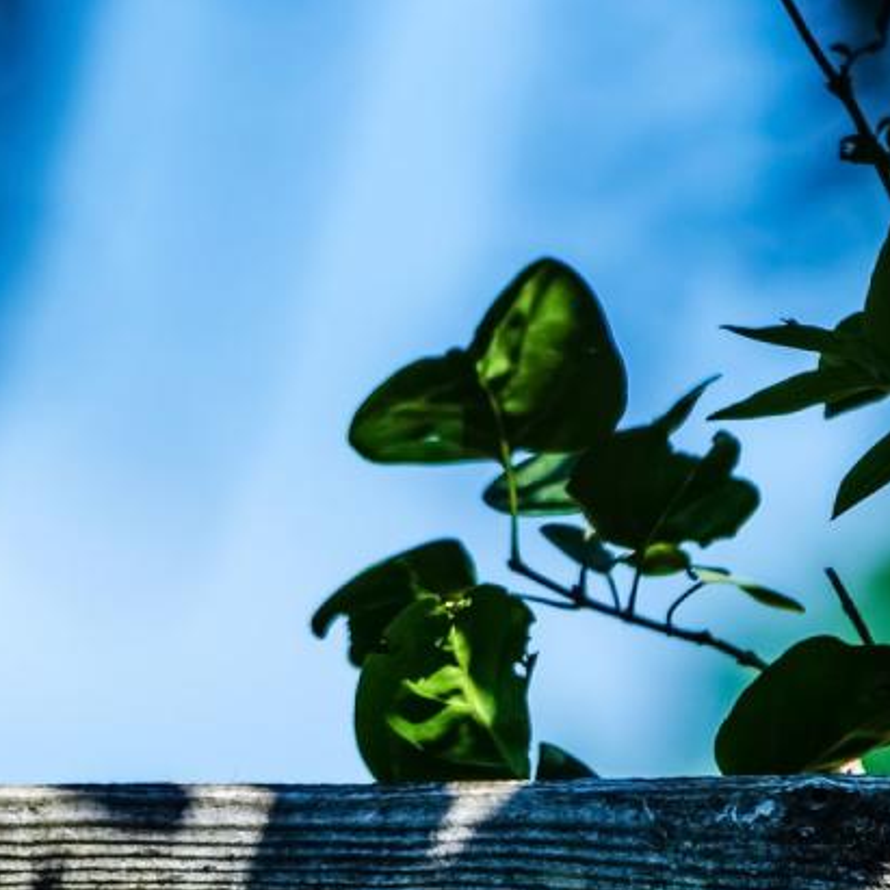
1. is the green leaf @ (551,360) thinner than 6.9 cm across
yes
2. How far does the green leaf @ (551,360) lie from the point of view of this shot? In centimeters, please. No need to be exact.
81
